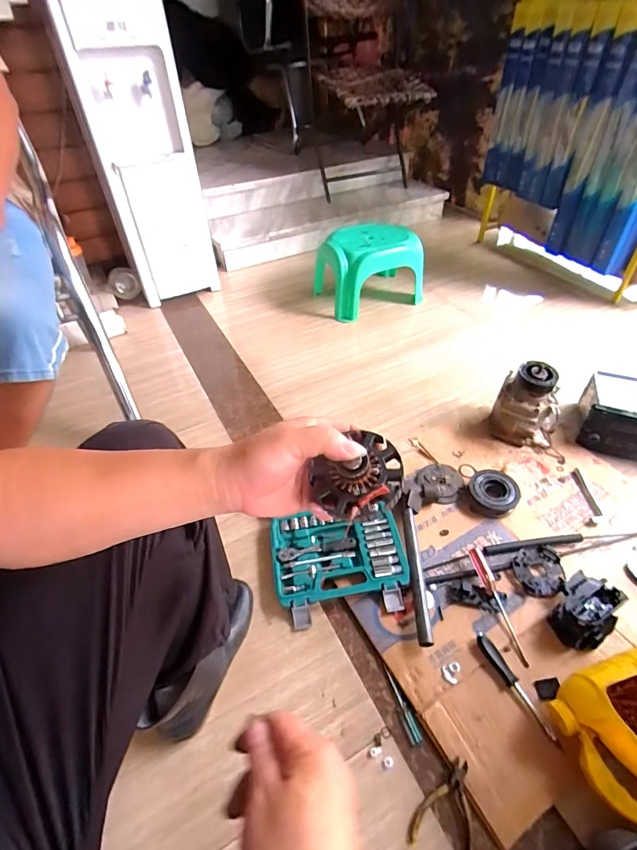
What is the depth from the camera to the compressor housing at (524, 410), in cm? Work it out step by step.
Edges: (529, 360), (529, 447)
Actual span across the view ≈ 20.9 cm
Span in the image = 447 − 360 = 87 px
Focal length ≈ 420 px
Depth = focal length × actual span ÷ span in the image = 420 × 20.9 ÷ 87 = 100.9 cm
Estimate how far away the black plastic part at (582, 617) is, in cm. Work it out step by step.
Edges: (604, 579), (567, 648)
Actual span across the view ≈ 13.1 cm
Span in the image = √((604 − 567)² + (648 − 579)²) = 78 px
Depth = focal length × actual span ÷ span in the image = 420 × 13.1 ÷ 78 = 70.5 cm
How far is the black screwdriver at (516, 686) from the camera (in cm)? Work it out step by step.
Edges: (477, 634), (555, 743)
Actual span across the view ≈ 20.7 cm
Span in the image = √((555 − 477)² + (743 − 634)²) = 134 px
Depth = focal length × actual span ÷ span in the image = 420 × 20.7 ÷ 134 = 64.9 cm
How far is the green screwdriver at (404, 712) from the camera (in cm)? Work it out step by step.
Edges: (389, 671), (416, 746)
Actual span across the view ≈ 12.8 cm
Span in the image = √((416 − 389)² + (746 − 671)²) = 80 px
Depth = focal length × actual span ÷ span in the image = 420 × 12.8 ÷ 80 = 67.2 cm
